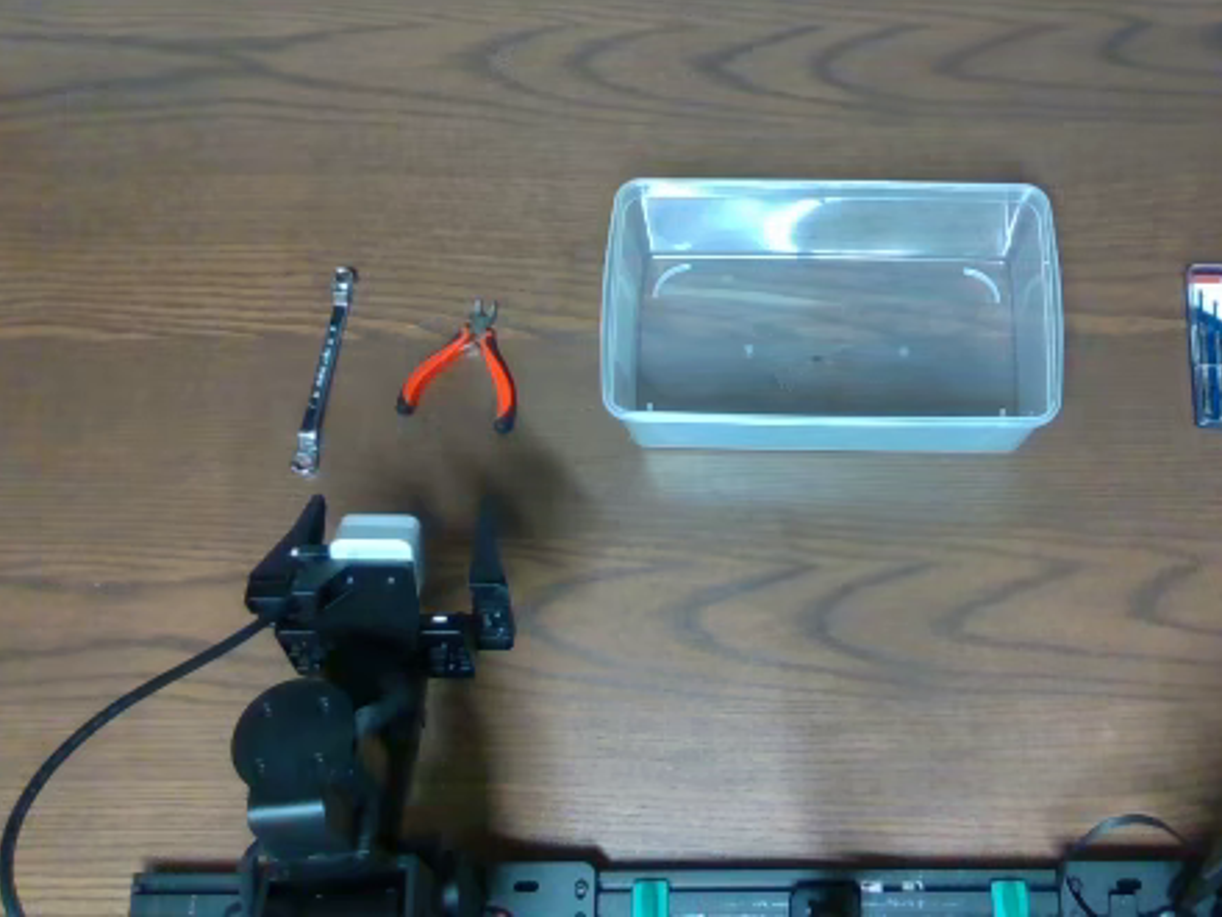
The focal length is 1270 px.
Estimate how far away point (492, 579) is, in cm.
71.1
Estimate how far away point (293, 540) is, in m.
0.721
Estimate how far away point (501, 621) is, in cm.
72.5
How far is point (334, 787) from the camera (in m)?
0.585
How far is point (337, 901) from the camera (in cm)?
61.6
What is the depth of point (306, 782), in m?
0.573
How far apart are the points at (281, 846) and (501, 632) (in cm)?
18.1
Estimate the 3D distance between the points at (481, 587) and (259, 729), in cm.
15.1
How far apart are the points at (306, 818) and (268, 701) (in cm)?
6.1
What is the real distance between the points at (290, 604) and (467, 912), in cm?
20.8
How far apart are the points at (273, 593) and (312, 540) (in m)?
0.065
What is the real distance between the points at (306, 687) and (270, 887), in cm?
11.7
